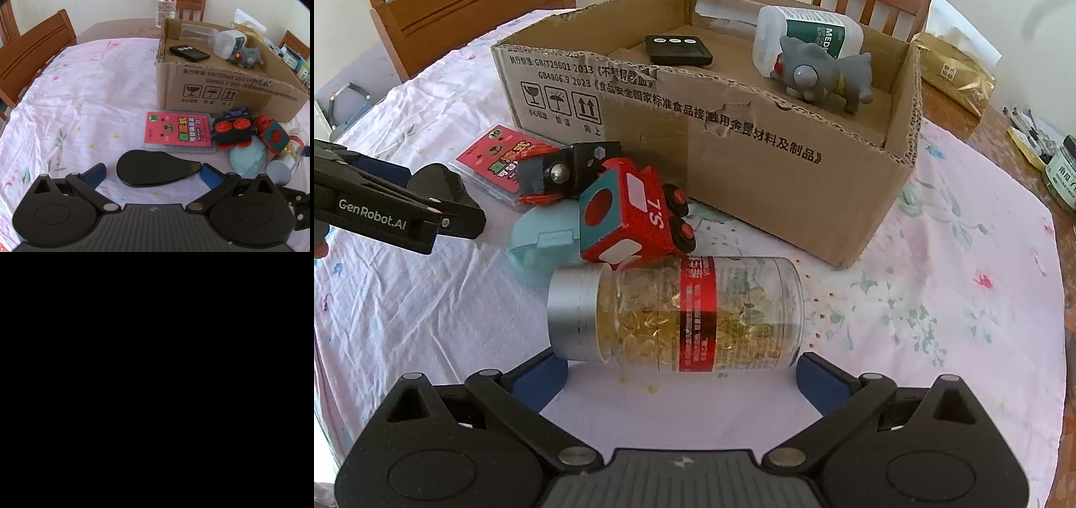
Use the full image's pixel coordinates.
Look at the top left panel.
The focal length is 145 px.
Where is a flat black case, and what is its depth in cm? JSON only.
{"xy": [155, 171], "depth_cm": 14.2}
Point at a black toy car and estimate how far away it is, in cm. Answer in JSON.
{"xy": [232, 131], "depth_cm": 13.4}
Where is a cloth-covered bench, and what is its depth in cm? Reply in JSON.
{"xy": [77, 96], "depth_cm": 20.6}
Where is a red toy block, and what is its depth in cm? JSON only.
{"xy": [270, 133], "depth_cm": 12.6}
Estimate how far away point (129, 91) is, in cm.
21.1
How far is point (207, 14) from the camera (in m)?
0.856
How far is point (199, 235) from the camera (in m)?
0.041
